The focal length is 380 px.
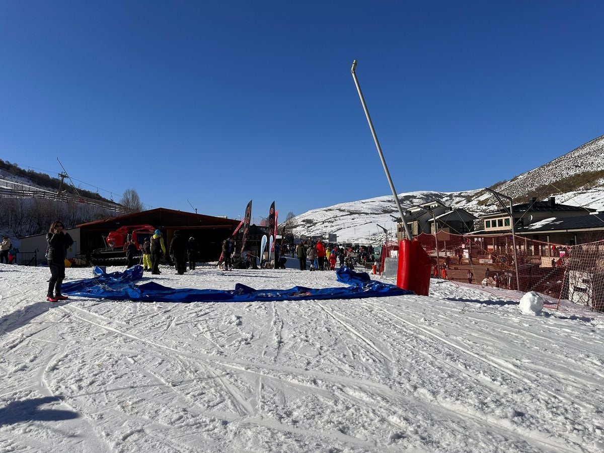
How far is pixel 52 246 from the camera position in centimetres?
695

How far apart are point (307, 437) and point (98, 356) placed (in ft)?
8.51

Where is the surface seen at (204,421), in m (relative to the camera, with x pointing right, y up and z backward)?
(-0.64, -1.29, -2.50)

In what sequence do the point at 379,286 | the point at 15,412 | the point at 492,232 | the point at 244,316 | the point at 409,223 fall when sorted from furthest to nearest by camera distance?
the point at 409,223
the point at 492,232
the point at 379,286
the point at 244,316
the point at 15,412

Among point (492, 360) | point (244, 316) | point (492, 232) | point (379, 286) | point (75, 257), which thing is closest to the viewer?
point (492, 360)

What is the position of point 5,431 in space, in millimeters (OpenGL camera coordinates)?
(-1882, -1300, -2402)

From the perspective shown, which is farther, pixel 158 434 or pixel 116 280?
pixel 116 280

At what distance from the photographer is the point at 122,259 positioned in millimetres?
21766

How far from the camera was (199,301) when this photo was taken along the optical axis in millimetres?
7031

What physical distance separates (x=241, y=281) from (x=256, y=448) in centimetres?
952

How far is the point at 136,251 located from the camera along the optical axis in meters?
18.0

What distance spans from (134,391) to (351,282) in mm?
7639

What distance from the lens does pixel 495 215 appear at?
45906mm

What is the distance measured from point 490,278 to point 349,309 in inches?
290

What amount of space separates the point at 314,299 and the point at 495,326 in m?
3.31

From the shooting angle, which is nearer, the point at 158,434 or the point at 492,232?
the point at 158,434

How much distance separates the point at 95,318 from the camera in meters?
5.55

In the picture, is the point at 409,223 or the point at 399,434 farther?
the point at 409,223

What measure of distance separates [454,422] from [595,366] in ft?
6.77

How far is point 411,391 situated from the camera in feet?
9.75

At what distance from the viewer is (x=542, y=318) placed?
18.7ft

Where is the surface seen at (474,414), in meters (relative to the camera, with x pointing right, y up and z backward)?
(1.20, -1.30, -2.62)

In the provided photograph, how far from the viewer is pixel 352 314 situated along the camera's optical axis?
5895 mm
